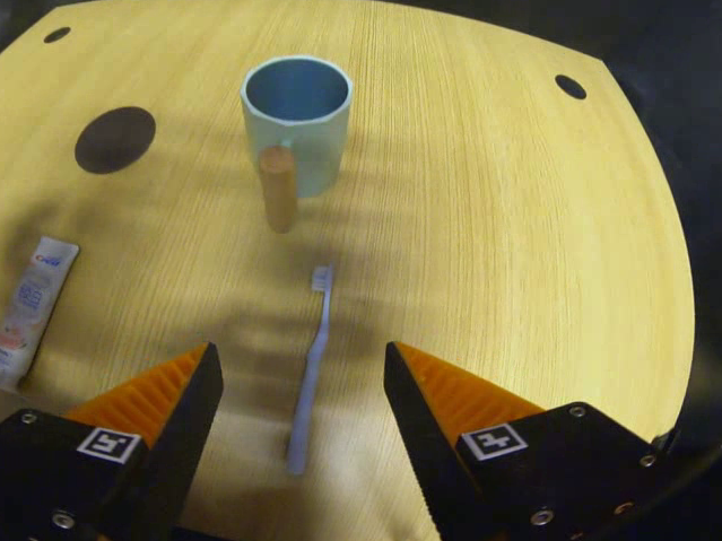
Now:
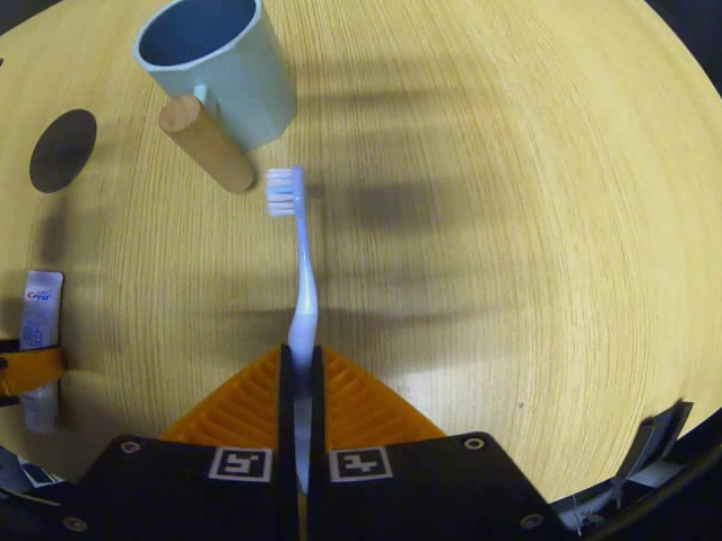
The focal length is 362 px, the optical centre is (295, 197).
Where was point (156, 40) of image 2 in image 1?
[262, 87]
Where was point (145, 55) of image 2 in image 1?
[250, 97]
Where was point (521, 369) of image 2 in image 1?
hidden
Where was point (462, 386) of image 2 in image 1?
hidden
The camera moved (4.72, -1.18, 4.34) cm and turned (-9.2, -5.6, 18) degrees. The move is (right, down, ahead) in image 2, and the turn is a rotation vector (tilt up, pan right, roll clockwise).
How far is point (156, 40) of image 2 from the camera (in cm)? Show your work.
Match in image 1: (262, 87)
Lens distortion: too large to triangulate
Depth ≈ 18.1 cm
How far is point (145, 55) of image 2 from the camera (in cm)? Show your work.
Match in image 1: (250, 97)
Lens distortion: too large to triangulate
Depth ≈ 17.0 cm
